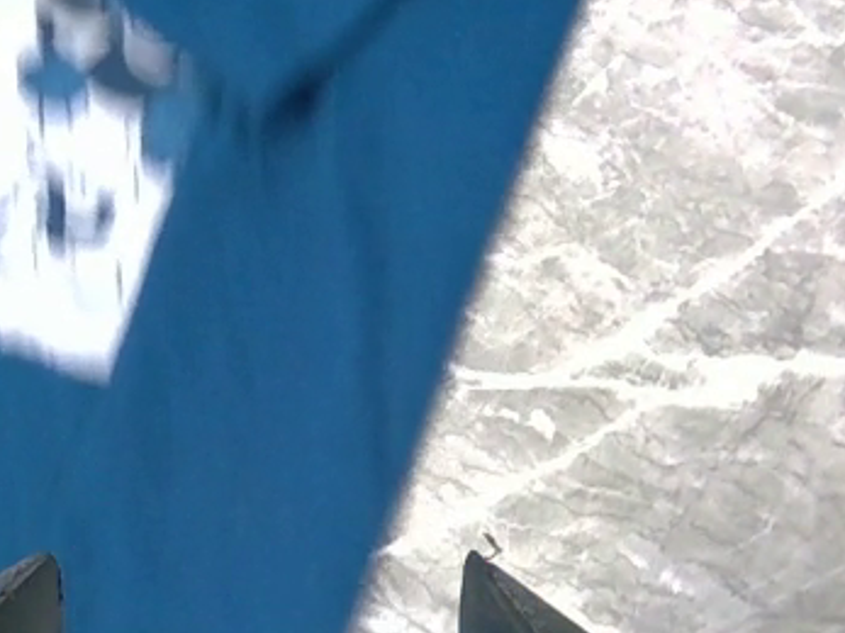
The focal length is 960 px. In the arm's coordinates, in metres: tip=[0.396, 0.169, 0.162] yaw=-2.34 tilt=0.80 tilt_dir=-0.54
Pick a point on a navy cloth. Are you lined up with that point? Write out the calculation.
Navy cloth: pixel (376, 27)
Where the gripper would land if lowered straight down: (390, 477)
Offset right in the image ≈ -0.003 m
Offset up in the image ≈ 0.128 m
Image right, in the arm's axes = (cos(yaw), sin(yaw)) = (cos(-2.34), sin(-2.34)) = (-0.696, -0.718)
Image up, in the arm's axes = (-sin(yaw), cos(yaw)) = (0.718, -0.696)
Move = offset right × image right + offset up × image up = -0.003 × (-0.696, -0.718) + 0.128 × (0.718, -0.696) = (0.094, -0.087) m
New position = tip + move = (0.396, 0.169) + (0.094, -0.087) = (0.490, 0.082) m
Distance to move = √(0.094² + (-0.087)²) = 0.128 m
Lined up (within 0.02 m)? 0.128 ≥ 0.02, so no
